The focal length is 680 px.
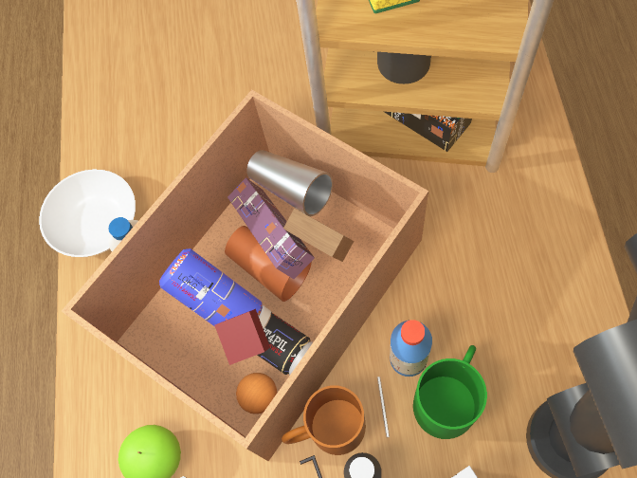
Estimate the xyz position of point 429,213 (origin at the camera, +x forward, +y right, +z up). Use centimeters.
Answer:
(108.2, 17.7, 4.0)

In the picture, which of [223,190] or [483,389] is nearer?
[483,389]

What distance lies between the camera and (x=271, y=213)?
0.994m

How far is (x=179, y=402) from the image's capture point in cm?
100.1

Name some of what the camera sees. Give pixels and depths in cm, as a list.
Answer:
- ball (255,393): 93.7 cm
- mug (331,421): 96.7 cm
- cup (262,265): 99.7 cm
- bowl (84,211): 113.1 cm

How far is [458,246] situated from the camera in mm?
1057

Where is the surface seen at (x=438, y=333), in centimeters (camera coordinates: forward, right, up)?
(100.7, 17.7, -14.0)

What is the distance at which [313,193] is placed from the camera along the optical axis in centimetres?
98.3

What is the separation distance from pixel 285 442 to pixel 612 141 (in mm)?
1580

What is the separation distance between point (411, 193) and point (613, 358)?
1.533ft

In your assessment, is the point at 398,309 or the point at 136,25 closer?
the point at 398,309

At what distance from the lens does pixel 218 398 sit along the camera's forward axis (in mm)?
995

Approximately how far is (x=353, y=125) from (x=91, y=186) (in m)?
0.438

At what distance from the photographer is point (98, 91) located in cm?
122.7

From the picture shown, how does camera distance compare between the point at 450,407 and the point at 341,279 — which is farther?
the point at 341,279

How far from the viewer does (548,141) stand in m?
1.115

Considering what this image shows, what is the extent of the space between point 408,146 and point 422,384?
1.278 ft

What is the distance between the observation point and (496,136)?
100.9cm
